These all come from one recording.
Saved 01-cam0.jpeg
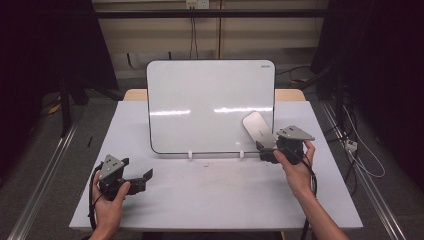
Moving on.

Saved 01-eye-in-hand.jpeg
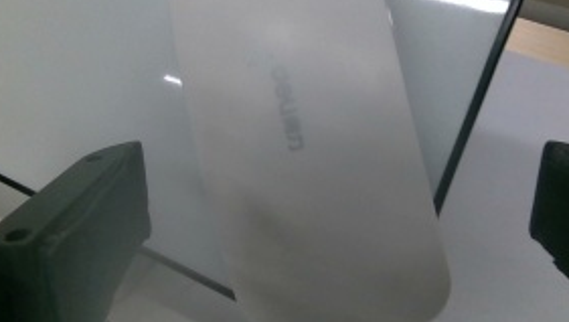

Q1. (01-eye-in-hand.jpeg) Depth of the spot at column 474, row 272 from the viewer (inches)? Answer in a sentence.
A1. The camera is 8 in from the spot at column 474, row 272.

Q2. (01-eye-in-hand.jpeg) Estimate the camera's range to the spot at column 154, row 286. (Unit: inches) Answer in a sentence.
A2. The camera is 7 in from the spot at column 154, row 286.

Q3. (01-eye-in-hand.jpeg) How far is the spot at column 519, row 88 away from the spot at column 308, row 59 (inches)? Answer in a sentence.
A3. It's about 9 in.

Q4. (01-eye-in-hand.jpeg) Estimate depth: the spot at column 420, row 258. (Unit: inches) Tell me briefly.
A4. Maybe 5 in.

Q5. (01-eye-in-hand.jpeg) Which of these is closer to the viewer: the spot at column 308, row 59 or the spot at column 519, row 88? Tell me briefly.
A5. The spot at column 308, row 59, I think.

